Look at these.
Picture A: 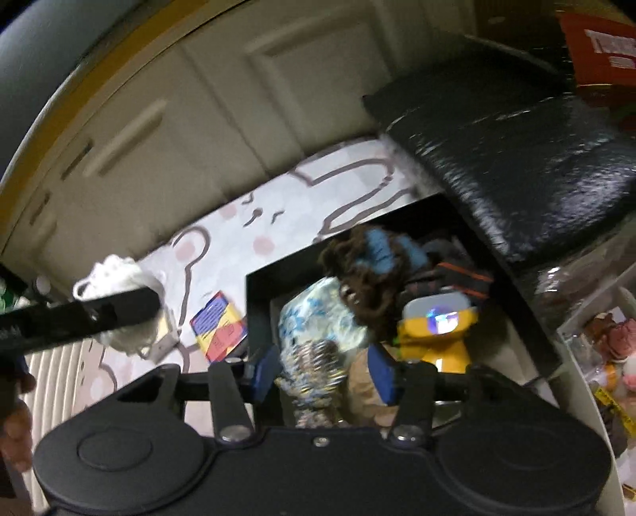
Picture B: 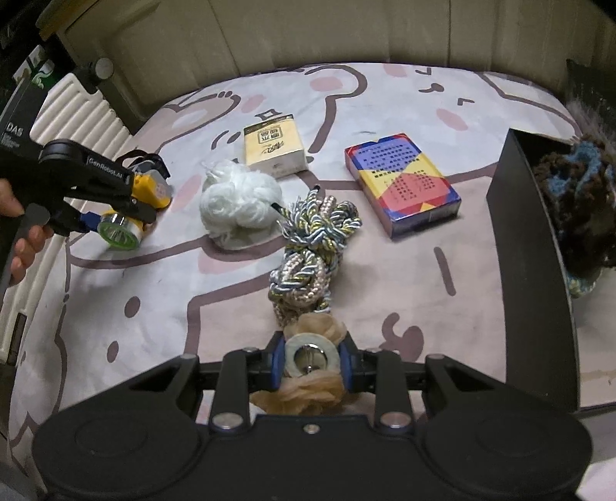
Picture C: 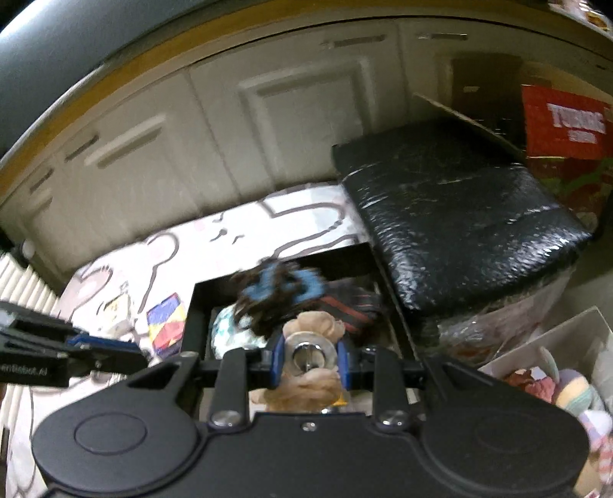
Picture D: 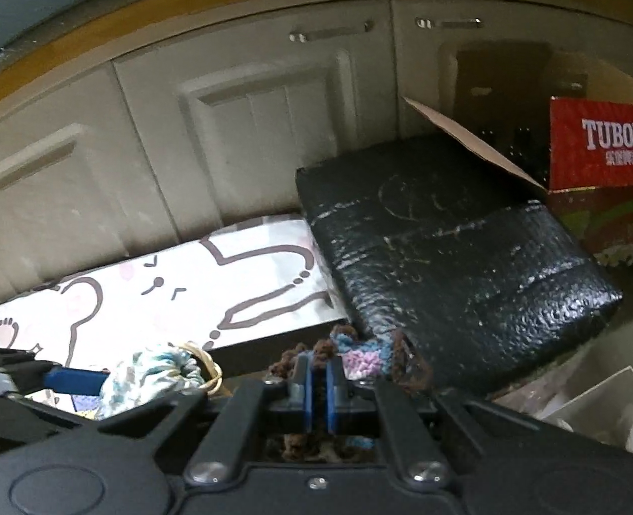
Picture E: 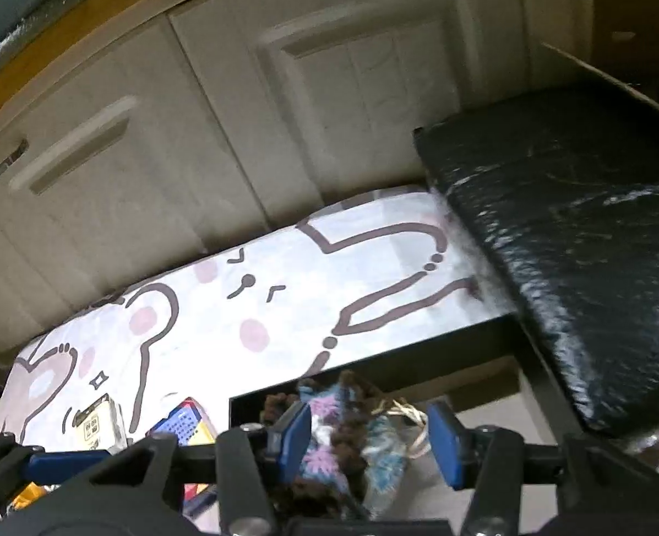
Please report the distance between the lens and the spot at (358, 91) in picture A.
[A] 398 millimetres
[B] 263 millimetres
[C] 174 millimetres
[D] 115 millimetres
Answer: [A]
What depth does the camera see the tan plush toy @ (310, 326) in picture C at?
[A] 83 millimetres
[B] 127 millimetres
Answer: [B]
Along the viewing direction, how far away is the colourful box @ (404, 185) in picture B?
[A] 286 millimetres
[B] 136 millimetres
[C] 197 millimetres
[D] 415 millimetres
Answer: [C]
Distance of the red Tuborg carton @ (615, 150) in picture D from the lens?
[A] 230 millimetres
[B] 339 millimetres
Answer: [B]
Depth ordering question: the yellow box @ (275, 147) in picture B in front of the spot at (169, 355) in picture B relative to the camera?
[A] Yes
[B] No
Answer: [B]
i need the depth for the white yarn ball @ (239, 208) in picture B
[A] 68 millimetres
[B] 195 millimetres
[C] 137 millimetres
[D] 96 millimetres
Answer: [B]
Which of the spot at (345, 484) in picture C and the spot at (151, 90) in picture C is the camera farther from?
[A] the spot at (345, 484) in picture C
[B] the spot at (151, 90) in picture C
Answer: [B]
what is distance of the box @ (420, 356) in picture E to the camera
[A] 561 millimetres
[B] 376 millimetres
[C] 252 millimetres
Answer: [C]
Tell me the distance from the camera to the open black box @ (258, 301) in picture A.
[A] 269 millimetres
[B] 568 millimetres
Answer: [A]
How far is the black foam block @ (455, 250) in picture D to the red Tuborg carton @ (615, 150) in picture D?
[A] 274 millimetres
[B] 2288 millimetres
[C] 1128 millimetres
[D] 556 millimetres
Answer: [A]
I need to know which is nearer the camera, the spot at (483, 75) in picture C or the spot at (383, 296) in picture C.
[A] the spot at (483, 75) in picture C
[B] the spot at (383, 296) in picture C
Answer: [B]
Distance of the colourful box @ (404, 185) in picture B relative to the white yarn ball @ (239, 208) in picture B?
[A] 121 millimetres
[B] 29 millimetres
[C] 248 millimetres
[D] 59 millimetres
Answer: [A]
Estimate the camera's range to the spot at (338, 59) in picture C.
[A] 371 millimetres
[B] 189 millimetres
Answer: [A]
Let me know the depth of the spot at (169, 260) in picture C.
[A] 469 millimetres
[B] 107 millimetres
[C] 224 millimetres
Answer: [A]
